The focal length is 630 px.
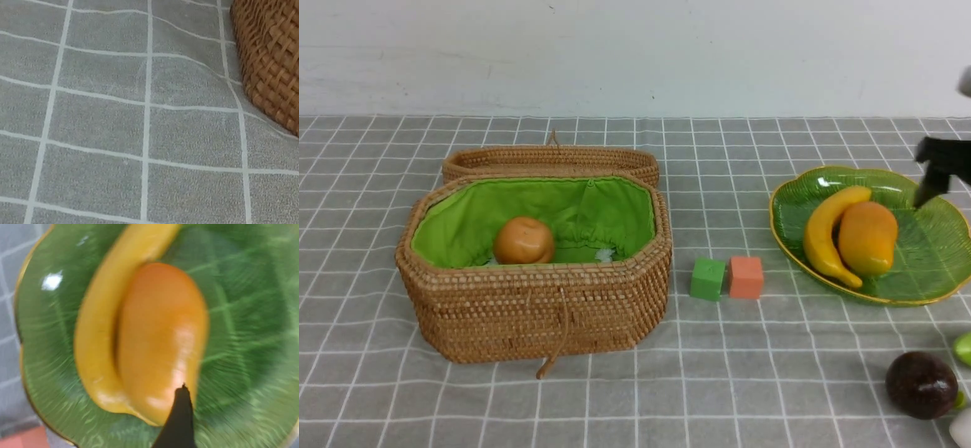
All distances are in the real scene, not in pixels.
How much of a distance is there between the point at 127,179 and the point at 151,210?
0.019 m

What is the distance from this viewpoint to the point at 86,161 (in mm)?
284

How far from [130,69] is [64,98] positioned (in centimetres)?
4.6

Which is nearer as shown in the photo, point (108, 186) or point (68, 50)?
point (108, 186)

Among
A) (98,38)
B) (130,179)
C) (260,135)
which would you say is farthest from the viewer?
(98,38)

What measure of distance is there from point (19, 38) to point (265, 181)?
150mm

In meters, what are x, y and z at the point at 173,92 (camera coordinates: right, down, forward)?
(0.013, -0.010, 0.334)

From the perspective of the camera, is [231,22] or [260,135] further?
[231,22]

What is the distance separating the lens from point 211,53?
37.7 cm

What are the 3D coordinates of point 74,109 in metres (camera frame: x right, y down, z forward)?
(-0.036, -0.001, 0.309)

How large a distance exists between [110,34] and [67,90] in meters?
0.060

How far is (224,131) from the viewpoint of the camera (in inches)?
12.57

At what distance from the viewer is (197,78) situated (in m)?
0.346

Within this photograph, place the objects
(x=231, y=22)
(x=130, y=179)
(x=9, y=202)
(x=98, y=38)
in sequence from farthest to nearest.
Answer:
1. (x=231, y=22)
2. (x=98, y=38)
3. (x=130, y=179)
4. (x=9, y=202)

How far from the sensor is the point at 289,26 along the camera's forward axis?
1.066 ft

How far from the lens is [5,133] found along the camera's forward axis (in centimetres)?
28.6

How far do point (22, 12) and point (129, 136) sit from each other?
0.356 ft

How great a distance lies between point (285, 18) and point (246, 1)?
0.206 ft

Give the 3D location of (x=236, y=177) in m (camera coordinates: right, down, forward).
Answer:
(0.041, 0.031, 0.298)

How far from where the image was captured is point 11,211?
9.99 inches

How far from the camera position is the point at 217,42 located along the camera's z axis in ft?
1.272

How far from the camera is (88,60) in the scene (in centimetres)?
34.1

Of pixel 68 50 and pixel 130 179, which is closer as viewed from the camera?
pixel 130 179
